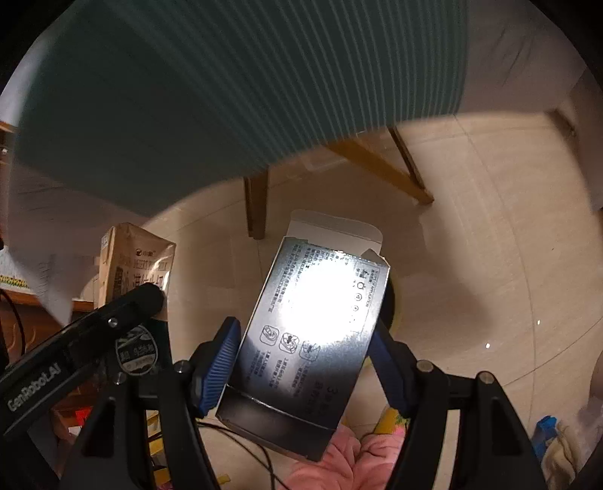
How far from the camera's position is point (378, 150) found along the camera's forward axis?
624mm

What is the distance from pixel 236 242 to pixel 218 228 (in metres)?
0.106

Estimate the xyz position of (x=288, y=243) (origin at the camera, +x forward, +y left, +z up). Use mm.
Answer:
(125, 7, 9)

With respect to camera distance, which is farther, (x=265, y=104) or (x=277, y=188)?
(x=277, y=188)

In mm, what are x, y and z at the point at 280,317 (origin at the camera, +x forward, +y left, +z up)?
(109, 11, -28)

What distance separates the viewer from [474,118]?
1.725ft

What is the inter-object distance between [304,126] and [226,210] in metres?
0.758

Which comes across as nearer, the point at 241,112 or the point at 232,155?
the point at 241,112

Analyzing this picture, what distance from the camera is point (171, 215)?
0.913 m

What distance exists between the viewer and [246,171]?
127 mm

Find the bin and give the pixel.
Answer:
[390, 305]

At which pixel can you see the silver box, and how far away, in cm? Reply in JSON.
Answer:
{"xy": [313, 324], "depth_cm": 10.6}

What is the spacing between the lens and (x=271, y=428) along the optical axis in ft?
0.280

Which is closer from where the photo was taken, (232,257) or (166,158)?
(166,158)

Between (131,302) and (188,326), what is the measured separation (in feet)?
2.606

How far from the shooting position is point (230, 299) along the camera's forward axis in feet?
2.375

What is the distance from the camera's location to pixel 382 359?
91mm

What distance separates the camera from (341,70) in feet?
0.220

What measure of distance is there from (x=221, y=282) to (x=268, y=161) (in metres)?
0.690
